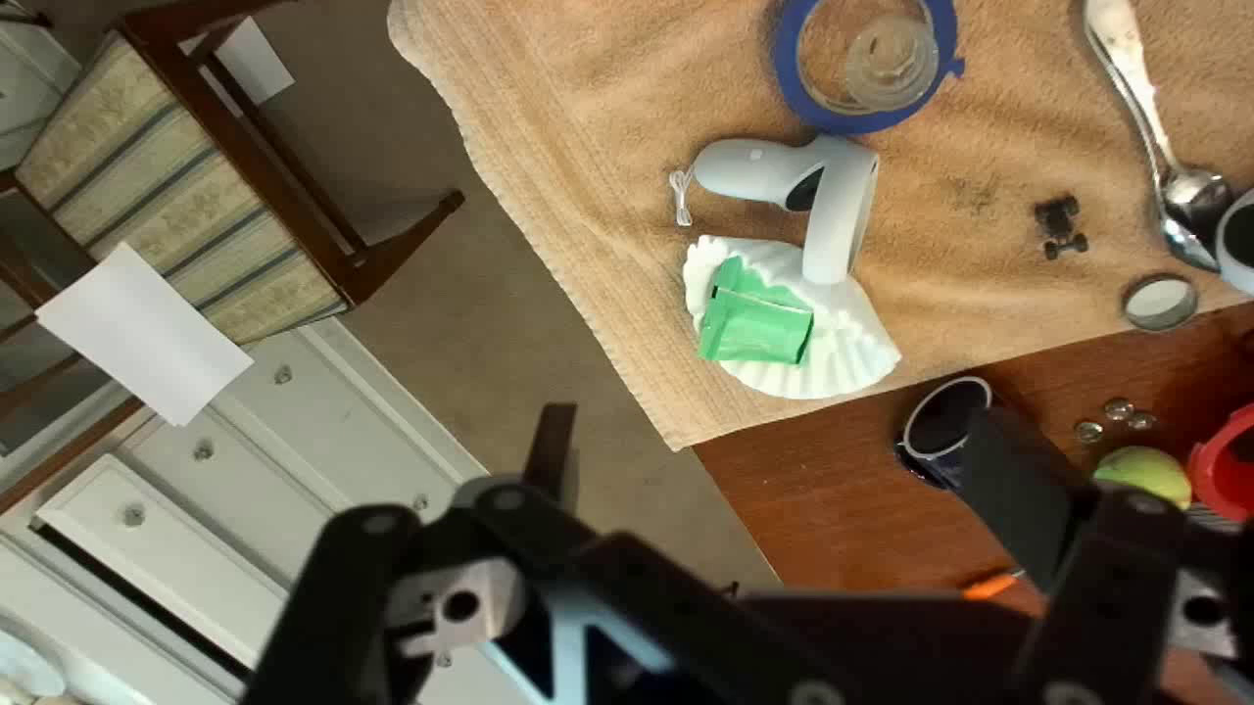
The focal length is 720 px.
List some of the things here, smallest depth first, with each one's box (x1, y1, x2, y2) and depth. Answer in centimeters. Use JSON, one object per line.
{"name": "blue tape roll", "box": [771, 0, 965, 135], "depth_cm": 45.6}
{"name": "metal spoon", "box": [1085, 0, 1234, 271], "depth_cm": 45.9}
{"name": "white VR controller", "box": [692, 134, 879, 285], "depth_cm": 47.1}
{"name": "round metal lid", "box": [1123, 274, 1199, 332], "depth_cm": 50.8}
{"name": "tan towel", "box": [389, 0, 1254, 448], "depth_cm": 52.5}
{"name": "green packet", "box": [699, 257, 813, 364], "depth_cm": 54.0}
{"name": "green tennis ball", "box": [1093, 446, 1192, 509], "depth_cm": 55.0}
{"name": "striped cushioned chair", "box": [14, 0, 462, 343], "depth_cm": 105.9}
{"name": "white paper sheet", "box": [36, 243, 253, 426], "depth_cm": 117.3}
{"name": "white paper sheet", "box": [180, 17, 295, 118], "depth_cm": 138.6}

